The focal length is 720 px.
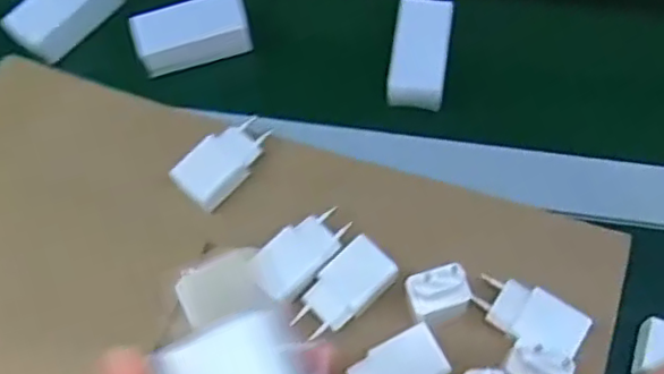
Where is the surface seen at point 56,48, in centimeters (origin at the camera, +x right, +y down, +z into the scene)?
(-23.8, -12.0, 63.4)

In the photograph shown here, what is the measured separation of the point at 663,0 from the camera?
32.77 inches

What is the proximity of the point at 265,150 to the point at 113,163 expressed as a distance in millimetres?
138

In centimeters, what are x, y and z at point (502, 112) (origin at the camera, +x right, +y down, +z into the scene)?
(17.3, -7.5, 71.7)

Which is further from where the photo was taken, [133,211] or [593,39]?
[593,39]

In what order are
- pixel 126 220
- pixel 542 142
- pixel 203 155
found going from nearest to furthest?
pixel 203 155, pixel 126 220, pixel 542 142

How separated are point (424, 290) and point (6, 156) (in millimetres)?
364

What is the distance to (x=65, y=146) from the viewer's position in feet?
1.986

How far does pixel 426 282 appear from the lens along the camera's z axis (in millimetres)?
450

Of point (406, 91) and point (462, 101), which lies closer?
point (406, 91)

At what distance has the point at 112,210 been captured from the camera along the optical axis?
60.5 centimetres

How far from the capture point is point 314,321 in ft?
1.652

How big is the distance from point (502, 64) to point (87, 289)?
43.5cm

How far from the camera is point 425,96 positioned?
1.906 feet

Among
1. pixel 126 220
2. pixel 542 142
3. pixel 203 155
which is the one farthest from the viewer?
pixel 542 142

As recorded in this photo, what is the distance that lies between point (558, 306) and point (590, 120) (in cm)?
27.9

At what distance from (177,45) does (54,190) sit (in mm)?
156

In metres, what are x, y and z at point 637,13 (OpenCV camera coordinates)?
(0.375, -0.213, 0.865)

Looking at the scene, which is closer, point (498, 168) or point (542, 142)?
point (498, 168)

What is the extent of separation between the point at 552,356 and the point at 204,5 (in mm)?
402

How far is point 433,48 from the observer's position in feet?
1.943

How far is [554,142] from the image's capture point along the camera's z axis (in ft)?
2.303

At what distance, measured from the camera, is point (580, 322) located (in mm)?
473
